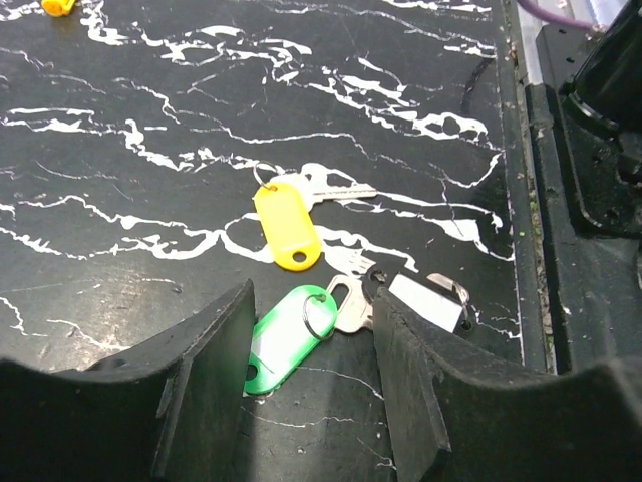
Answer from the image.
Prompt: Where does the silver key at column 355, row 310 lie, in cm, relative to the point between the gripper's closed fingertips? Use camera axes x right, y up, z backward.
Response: (1.9, -0.8, -1.0)

